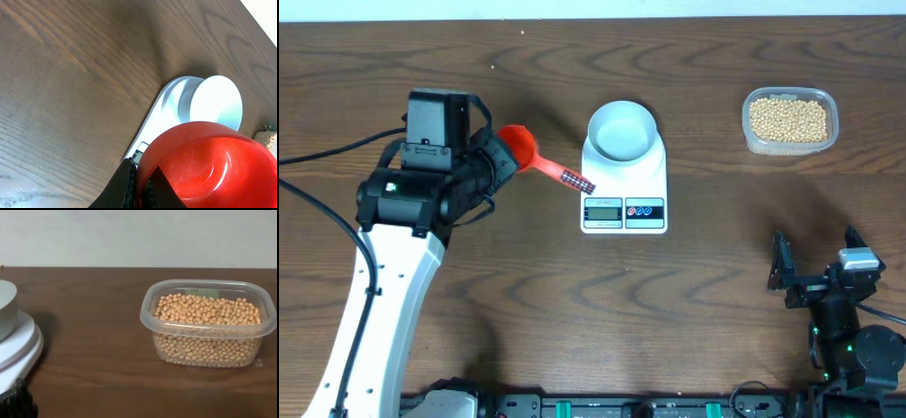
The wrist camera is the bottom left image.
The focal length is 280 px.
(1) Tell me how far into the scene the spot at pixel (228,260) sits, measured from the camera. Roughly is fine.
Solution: 59 centimeters
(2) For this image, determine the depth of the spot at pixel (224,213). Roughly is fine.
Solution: 54 centimeters
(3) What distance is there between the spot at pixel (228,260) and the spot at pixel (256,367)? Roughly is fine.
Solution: 31 centimeters
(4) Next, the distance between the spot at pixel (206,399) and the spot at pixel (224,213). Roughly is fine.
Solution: 39 centimeters
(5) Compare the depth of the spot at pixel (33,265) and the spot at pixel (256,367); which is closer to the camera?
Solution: the spot at pixel (256,367)
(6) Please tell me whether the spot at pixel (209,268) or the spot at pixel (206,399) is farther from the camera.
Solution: the spot at pixel (209,268)
